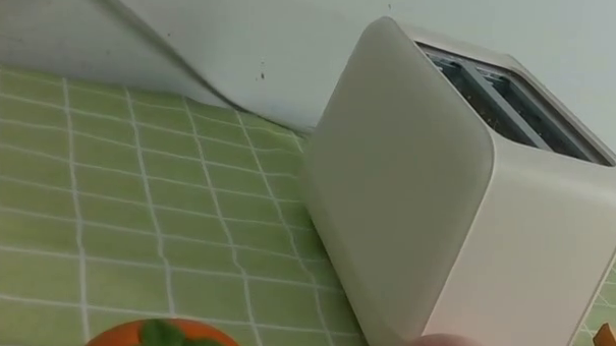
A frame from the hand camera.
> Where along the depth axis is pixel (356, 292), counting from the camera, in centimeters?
59.9 centimeters
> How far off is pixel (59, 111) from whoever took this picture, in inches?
27.3 inches
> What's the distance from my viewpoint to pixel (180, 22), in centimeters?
82.6 centimeters
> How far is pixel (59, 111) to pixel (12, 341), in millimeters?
264 millimeters
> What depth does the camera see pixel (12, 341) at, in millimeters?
464 millimeters
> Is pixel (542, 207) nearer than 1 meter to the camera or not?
yes
